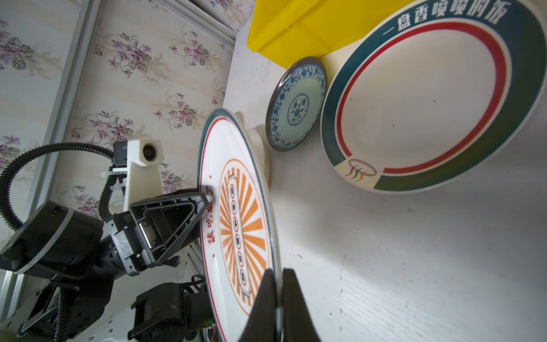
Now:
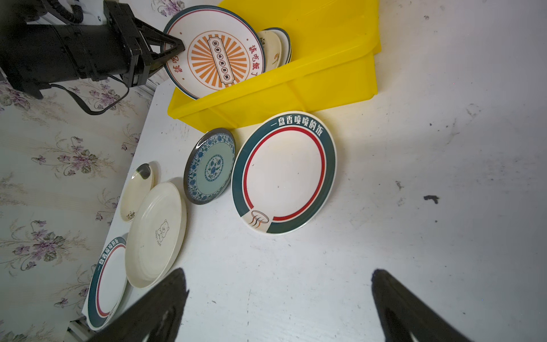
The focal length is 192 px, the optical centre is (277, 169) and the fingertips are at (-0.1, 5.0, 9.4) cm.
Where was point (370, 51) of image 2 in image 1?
out of view
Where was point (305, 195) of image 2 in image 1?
[451, 135]
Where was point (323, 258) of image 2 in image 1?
[479, 237]
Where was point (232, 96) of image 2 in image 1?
out of view
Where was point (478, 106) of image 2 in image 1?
out of view
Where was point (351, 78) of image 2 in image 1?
out of view
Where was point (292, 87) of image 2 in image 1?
out of view
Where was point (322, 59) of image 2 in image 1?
out of view
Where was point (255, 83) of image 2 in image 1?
out of view
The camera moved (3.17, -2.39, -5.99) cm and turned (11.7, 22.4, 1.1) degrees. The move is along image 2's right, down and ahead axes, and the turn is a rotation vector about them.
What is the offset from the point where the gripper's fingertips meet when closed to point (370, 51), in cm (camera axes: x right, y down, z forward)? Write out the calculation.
Same point in image 1: out of view, so can't triangulate
Depth by eye ≈ 18.9 cm
Right of the camera ≈ 9.2 cm
Down from the camera ≈ -10.9 cm
Offset = (right, down, depth) - fingertips = (9.2, -10.9, 18.9) - (-0.1, 5.0, 9.4) = (9.3, -15.9, 9.5) cm
Between the fingers? no
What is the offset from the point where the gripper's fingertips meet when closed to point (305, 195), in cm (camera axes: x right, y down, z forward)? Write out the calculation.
Same point in image 1: (451, 135)
Lens distortion: small
Corrected for the turn = (451, 135) rotated by (-11.7, -22.4, -1.1) degrees = (345, 176)
Disparity in x = 345 - 305 = 40 px
Pixels from centre = 345 - 277 = 68 px
Depth = (focal length × move right - pixels from centre × move ahead) / disparity = (192 × 3.17 - 68 × (-5.99)) / 40 = (608.64 - (-407.32)) / 40 = 1015.96 / 40 = 25.4 cm
Right of the camera ≈ 3.7 cm
Down from the camera ≈ 3.2 cm
Offset = (right, down, depth) - fingertips = (3.7, 3.2, 25.4) - (-0.1, 5.0, 9.4) = (3.8, -1.8, 16.0) cm
Between the fingers? no
